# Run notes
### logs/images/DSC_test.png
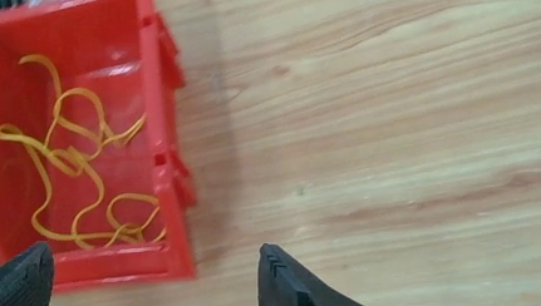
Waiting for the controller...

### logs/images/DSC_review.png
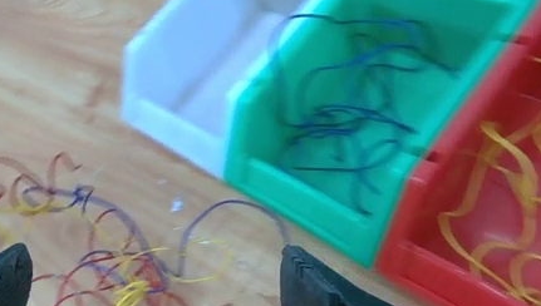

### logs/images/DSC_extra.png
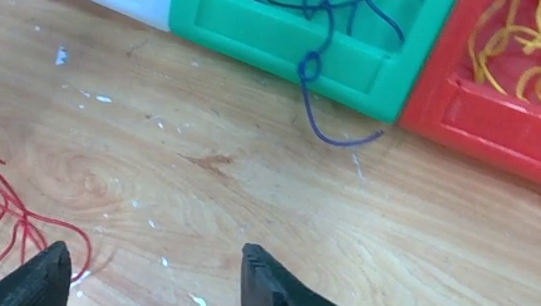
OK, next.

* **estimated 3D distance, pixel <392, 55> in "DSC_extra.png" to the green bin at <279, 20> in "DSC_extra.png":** 5.2 cm.
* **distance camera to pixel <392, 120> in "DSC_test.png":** 36.1 cm.
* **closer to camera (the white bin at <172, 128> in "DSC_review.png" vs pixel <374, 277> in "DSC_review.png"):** Pixel <374, 277> in "DSC_review.png".
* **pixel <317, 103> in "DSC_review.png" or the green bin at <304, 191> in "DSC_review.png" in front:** The green bin at <304, 191> in "DSC_review.png".
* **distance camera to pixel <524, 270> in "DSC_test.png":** 32.1 cm.
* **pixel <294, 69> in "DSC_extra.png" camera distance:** 25.8 cm.
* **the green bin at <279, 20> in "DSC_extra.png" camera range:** 25.4 cm.
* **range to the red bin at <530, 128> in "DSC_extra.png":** 23.3 cm.
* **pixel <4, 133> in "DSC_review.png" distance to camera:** 52.5 cm.
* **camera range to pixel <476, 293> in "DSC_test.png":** 31.9 cm.
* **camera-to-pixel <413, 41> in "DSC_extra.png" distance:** 23.5 cm.
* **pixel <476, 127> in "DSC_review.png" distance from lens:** 32.5 cm.
